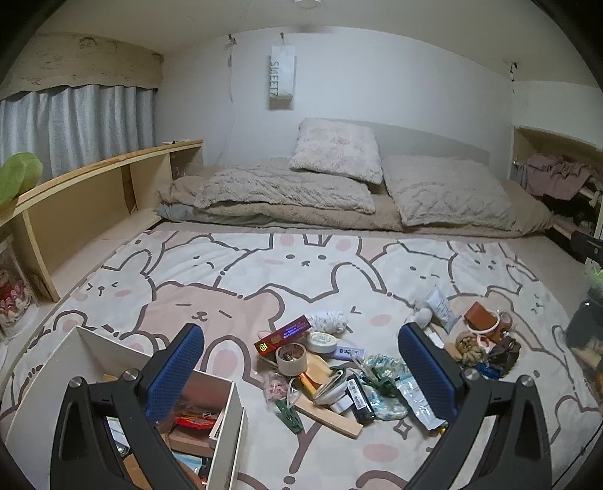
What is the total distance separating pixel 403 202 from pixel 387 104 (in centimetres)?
58.2

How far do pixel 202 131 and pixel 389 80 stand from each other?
1.022 metres

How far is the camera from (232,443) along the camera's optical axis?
0.177 meters

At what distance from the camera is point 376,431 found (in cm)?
23.0

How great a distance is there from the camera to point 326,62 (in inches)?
32.79

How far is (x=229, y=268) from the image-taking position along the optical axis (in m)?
0.576

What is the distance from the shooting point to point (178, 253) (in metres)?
0.619

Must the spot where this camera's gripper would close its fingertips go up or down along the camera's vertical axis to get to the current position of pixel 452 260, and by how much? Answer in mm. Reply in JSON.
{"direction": "up", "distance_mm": 32}

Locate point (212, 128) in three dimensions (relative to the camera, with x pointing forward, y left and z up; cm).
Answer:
(104.0, 46.7, 70.4)

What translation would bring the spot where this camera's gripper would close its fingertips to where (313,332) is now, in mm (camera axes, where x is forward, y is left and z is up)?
(250, -25, -89)

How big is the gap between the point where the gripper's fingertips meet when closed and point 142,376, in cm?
8.9

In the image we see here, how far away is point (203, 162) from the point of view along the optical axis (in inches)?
44.79

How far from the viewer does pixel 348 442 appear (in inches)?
8.73

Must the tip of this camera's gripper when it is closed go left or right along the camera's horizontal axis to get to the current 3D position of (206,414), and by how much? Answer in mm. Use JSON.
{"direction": "left", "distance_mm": 107}

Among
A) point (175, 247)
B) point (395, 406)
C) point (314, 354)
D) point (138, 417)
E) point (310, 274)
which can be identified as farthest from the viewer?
point (175, 247)

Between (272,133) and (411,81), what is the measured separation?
31.63 inches

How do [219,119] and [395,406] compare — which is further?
[219,119]

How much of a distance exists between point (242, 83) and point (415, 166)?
0.946 meters

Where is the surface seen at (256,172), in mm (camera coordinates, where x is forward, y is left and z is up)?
(830, 163, 333)

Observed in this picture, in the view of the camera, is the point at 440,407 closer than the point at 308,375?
Yes

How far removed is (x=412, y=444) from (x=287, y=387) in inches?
7.69

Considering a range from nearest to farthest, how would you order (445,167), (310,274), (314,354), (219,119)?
(314,354) → (310,274) → (445,167) → (219,119)

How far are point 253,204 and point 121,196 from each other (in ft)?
2.168

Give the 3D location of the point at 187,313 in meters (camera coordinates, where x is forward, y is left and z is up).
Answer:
(0.428, 0.230, -0.111)

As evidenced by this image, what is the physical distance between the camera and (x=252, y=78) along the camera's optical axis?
895mm

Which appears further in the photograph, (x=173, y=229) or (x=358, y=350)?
(x=173, y=229)

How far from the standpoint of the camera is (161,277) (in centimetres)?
51.7
